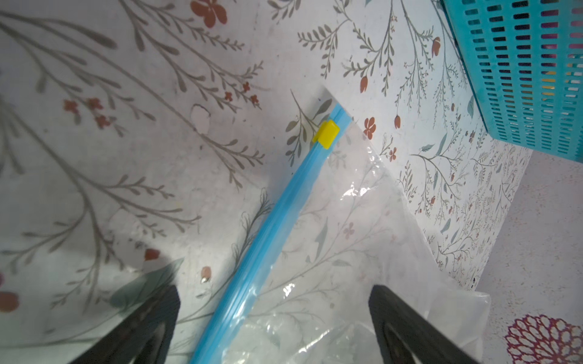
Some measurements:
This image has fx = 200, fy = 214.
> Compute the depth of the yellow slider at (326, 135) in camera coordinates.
12.3 cm
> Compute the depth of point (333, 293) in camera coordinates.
18.3 cm
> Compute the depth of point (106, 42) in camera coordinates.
7.0 cm
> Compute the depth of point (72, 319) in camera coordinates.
8.3 cm
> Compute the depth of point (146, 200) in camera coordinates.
8.7 cm
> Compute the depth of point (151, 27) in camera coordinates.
7.6 cm
